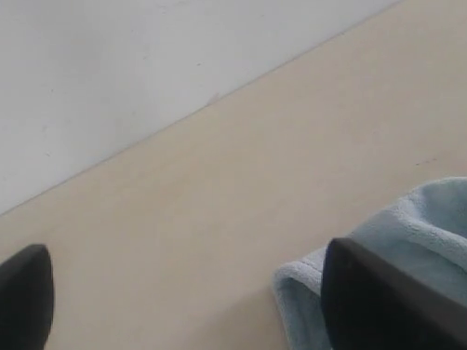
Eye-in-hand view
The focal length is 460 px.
The distance from the fingertips to the towel near (441, 222) is 33 cm.
